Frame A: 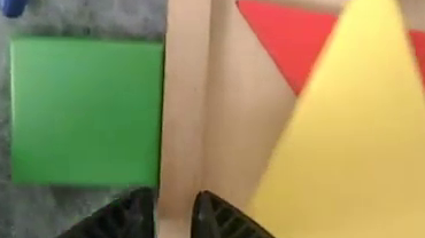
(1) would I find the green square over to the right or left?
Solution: Left
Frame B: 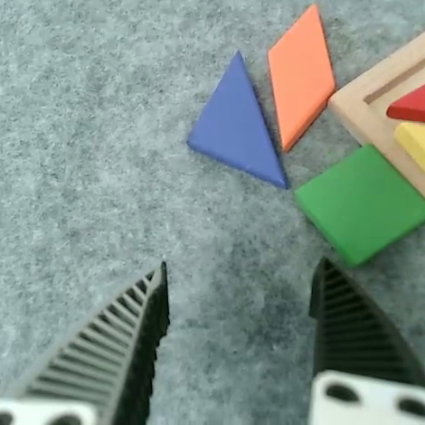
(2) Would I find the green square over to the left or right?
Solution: Right
